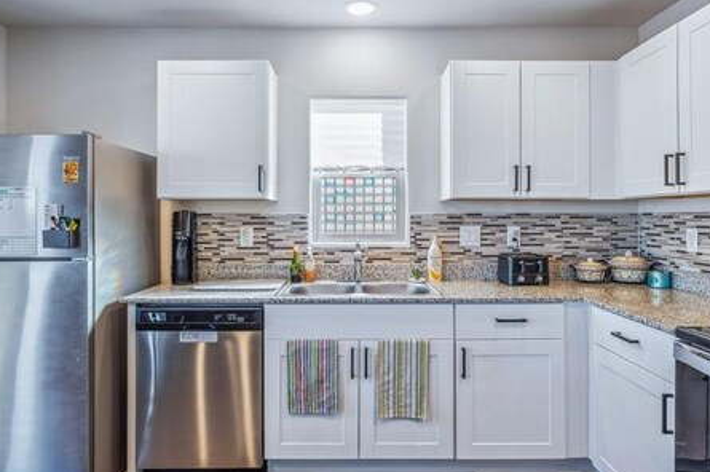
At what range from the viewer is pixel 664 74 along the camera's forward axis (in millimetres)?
2231

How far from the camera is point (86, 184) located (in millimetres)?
2179

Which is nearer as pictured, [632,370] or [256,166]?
[632,370]

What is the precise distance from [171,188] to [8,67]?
140 centimetres

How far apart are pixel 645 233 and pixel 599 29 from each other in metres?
1.29

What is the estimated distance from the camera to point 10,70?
9.75 feet

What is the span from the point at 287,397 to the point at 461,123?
170cm

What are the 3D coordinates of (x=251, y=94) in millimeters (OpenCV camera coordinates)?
(-571, -784, 2650)

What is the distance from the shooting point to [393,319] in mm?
2373

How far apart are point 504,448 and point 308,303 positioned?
1.17 metres

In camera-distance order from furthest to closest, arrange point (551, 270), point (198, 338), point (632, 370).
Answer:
1. point (551, 270)
2. point (198, 338)
3. point (632, 370)

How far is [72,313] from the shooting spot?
219 cm

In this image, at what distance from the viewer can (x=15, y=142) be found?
2.14 m

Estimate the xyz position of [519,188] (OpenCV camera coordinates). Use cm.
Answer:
(92, -27, 269)

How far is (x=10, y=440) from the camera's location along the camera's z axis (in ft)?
7.28

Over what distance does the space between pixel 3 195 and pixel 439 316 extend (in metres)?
2.05

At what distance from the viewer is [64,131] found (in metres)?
2.99

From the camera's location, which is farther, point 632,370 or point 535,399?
point 535,399

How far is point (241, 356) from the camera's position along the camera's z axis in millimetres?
2364

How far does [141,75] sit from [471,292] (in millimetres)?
2370

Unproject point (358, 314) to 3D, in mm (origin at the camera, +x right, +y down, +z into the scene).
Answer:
(17, 377, 2371)

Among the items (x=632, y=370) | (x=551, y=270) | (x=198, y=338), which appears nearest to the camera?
(x=632, y=370)
